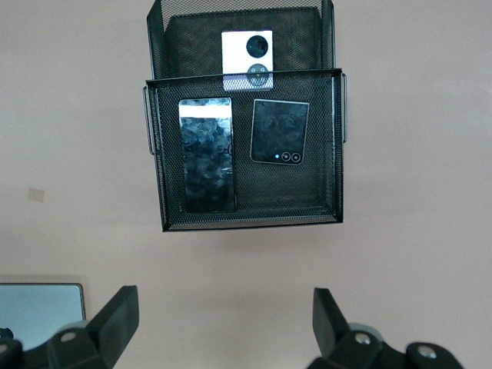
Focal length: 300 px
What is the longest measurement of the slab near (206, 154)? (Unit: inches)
About 6.2 in, I think.

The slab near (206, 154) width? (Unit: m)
It's about 0.068 m across.

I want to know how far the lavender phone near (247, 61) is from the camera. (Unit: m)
Maybe 0.439 m.

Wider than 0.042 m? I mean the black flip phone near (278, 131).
Yes.

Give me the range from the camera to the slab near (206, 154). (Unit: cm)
The slab near (206, 154) sits about 41.3 cm away.

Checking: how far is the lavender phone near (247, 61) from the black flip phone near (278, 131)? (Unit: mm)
Around 124 mm.

